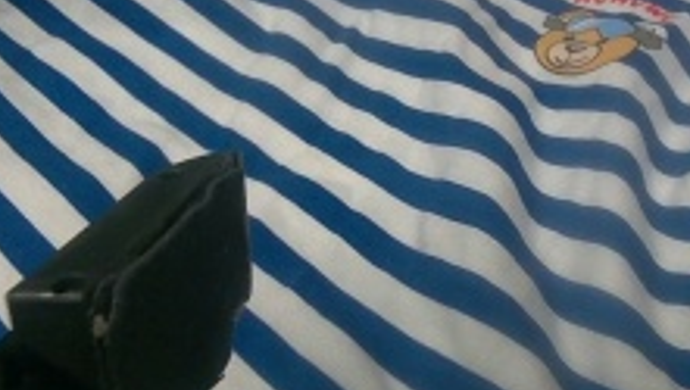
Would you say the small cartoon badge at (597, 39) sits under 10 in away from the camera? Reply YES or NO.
YES
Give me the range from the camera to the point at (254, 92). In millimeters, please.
212
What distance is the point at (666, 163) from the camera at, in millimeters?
162
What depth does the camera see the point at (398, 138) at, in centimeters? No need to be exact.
19
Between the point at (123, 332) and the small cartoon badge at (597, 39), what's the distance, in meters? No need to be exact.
0.17
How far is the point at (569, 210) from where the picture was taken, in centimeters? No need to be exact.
16
